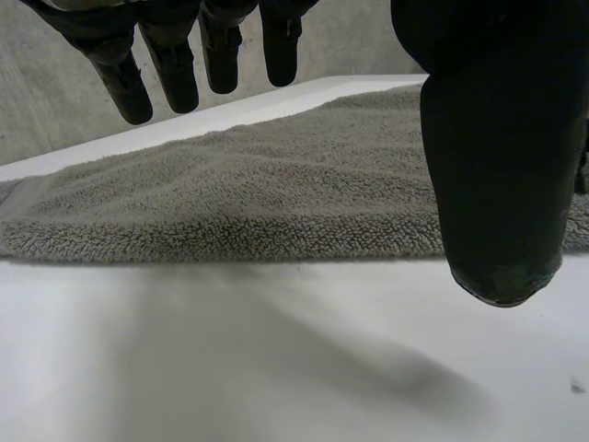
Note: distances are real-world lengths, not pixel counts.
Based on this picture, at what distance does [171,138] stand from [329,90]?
338mm

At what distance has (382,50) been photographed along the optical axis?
3.391ft

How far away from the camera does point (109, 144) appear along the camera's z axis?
1.884 feet

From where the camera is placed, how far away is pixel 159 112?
66.6 cm

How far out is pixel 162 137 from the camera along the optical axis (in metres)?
0.58

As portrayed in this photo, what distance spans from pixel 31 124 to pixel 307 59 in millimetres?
595

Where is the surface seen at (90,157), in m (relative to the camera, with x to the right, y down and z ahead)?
(-0.300, -0.098, 0.526)

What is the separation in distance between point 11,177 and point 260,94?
0.50 m

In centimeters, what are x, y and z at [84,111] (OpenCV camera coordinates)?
(-34.4, -18.3, 58.4)

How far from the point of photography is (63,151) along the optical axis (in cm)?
56.3

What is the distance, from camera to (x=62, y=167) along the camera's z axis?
19.78 inches

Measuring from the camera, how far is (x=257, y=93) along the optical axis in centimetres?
79.7

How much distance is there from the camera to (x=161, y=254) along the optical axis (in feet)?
0.78

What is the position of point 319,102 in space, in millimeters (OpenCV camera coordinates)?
(44, -218, 647)

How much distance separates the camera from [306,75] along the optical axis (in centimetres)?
87.8
